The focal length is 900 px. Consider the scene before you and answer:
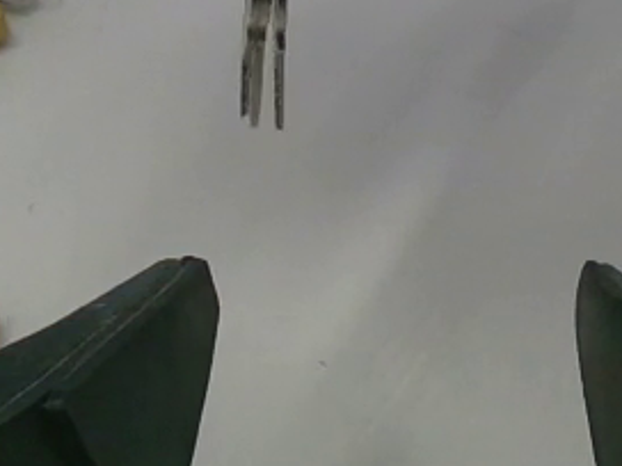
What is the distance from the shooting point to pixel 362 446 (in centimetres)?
25.7

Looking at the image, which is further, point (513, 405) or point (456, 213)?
point (456, 213)

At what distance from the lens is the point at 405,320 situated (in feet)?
0.930

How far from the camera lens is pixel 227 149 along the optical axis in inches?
12.98

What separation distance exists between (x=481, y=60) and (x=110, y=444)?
11.46 inches

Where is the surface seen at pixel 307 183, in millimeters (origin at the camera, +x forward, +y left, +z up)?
(320, 1, 18)

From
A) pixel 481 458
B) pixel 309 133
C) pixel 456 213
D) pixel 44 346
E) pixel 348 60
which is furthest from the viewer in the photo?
pixel 348 60

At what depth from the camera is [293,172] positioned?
324 millimetres

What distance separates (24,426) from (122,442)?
0.026 metres

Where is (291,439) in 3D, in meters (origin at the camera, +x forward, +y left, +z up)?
(0.258, 0.005, -0.058)

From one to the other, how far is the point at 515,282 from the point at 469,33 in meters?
0.133

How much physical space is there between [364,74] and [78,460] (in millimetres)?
278

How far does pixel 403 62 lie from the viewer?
364 millimetres

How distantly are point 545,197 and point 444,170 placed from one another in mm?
38

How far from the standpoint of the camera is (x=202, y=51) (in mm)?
365

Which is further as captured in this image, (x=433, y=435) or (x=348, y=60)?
(x=348, y=60)

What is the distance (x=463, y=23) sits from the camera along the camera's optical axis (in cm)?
38.2

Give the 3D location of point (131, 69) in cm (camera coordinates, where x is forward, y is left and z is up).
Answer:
(35.6, 6.9, 6.4)

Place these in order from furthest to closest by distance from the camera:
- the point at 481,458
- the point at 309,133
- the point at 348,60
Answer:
the point at 348,60
the point at 309,133
the point at 481,458

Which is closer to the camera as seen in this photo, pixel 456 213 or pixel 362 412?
pixel 362 412

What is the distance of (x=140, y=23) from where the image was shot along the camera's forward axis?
374 mm

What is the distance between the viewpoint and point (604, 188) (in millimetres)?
323

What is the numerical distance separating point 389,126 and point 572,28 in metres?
0.108
